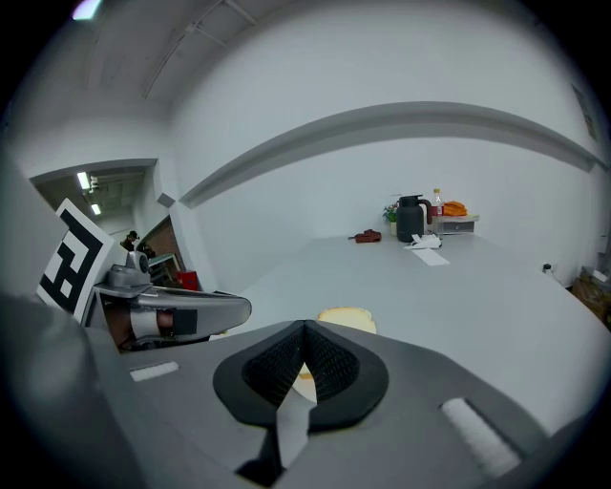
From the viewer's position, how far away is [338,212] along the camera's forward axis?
0.88 meters

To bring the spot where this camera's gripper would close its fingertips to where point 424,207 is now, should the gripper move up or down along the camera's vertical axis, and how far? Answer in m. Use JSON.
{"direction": "up", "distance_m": 0.228}

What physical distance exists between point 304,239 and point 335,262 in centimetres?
51.8

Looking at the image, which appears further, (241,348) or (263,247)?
(263,247)

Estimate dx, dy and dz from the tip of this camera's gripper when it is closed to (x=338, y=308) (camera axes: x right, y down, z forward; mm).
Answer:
(67, 64, 145)

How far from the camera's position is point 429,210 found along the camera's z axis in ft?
1.58

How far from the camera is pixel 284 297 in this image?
0.38m

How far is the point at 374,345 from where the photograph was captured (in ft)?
0.21

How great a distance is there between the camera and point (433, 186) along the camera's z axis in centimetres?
61.9

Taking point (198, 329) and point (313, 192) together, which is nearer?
point (198, 329)

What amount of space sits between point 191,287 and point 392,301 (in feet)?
6.93

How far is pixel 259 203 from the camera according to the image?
1100mm

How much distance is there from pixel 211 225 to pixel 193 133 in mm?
1033

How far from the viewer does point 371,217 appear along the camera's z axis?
81.1 cm

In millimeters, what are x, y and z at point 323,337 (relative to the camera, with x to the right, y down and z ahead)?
(11, 58, 82)

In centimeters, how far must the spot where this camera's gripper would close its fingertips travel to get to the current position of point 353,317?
15.8

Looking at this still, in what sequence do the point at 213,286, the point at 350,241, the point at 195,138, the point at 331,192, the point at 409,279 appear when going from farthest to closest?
1. the point at 213,286
2. the point at 195,138
3. the point at 331,192
4. the point at 350,241
5. the point at 409,279

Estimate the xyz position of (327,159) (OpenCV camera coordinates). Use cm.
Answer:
(13.6, -54.2, 81.6)

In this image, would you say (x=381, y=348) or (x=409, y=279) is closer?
(x=381, y=348)

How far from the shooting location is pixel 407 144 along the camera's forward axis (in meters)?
0.61

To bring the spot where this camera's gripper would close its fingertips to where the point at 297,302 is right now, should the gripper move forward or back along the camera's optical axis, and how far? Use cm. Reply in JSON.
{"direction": "forward", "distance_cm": 24.1}

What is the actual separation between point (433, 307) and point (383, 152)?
0.83 metres

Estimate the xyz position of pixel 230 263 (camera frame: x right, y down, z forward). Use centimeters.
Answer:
(-82.5, 18.9, 146.3)

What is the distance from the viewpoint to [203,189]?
132.9 centimetres

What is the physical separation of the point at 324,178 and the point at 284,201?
1.093 feet

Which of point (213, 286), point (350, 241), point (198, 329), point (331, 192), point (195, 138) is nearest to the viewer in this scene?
point (198, 329)

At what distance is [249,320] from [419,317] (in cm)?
35.8
